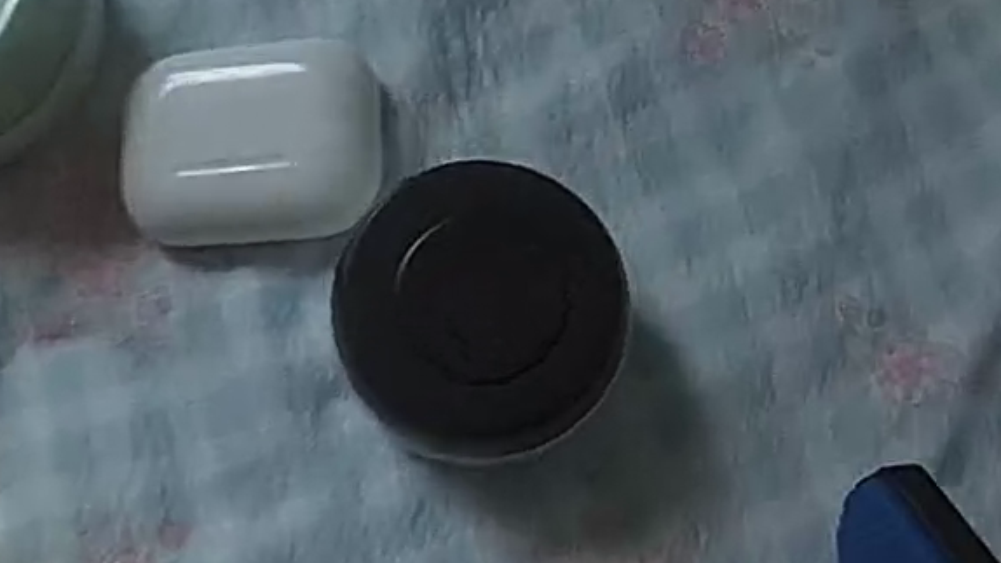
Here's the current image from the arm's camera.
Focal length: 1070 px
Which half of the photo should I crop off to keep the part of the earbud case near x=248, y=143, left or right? right
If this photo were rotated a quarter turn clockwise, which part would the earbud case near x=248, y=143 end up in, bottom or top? top
